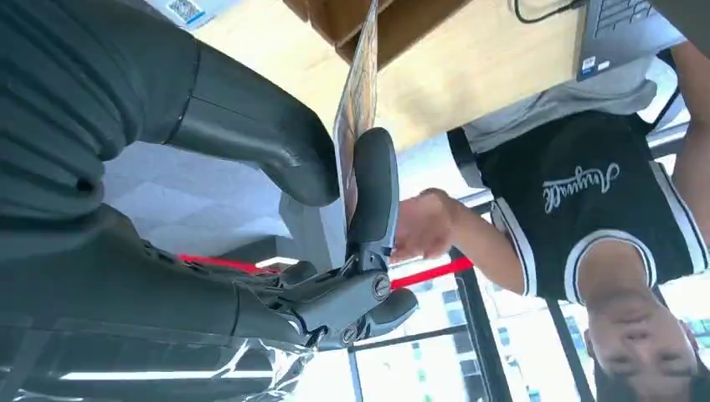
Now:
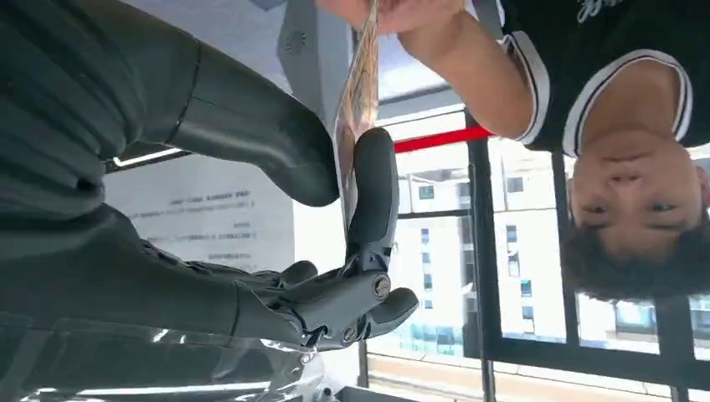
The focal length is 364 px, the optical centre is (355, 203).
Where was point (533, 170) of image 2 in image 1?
hidden
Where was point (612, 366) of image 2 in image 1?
out of view
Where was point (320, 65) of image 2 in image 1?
[323, 221]
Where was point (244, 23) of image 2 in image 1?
[237, 180]
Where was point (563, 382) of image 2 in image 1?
out of view
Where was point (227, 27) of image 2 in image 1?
[221, 184]
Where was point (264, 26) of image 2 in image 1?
[255, 180]
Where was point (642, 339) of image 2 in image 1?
out of view
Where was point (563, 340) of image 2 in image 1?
out of view
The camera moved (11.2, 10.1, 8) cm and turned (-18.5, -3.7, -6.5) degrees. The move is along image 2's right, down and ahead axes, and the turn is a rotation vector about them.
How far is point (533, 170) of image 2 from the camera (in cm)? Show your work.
Same point in image 1: hidden, so can't triangulate
Depth by eye: about 337.7 cm
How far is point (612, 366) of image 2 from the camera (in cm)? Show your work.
Same point in image 1: out of view, so can't triangulate
Depth by eye: about 280.6 cm
